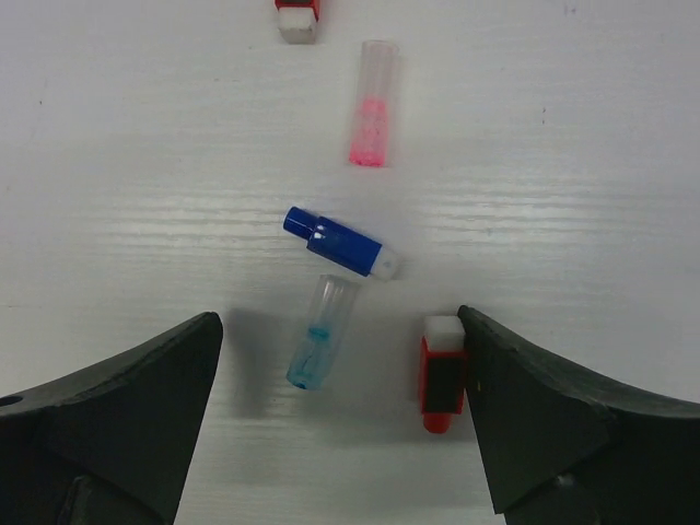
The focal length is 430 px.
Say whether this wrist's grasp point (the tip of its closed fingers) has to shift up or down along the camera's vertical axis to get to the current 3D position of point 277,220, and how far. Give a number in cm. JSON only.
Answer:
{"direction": "up", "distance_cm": 3.5}

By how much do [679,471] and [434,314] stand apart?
0.10m

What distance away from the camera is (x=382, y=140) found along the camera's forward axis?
0.15m

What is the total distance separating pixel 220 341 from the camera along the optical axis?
151 millimetres

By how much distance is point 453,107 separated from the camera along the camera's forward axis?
147 millimetres

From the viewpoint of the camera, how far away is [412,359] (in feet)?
0.50

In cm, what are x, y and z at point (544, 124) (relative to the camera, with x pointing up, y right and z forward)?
(4.8, 6.5, 14.6)

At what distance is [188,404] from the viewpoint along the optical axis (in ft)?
0.40

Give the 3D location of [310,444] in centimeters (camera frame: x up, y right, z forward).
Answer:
(-6.5, -1.5, 15.7)

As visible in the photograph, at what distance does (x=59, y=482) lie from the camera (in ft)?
0.23

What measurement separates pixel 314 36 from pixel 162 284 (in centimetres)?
10.3

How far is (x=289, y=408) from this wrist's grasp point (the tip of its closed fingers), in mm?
38

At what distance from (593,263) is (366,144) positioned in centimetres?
8.7

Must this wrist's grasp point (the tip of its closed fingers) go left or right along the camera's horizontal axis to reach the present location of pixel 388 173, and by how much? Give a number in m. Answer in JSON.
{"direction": "right", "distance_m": 0.018}

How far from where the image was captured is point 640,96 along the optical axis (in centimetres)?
14.3

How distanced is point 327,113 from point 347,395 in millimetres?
100

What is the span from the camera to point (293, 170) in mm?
152

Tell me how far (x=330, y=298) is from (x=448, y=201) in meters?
0.05

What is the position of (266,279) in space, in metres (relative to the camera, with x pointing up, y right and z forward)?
(-0.005, -0.030, 0.154)

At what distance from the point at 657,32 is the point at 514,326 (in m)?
0.11

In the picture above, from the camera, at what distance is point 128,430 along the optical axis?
0.296ft

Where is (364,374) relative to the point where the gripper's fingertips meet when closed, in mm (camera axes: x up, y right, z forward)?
(-20, 10, 5)
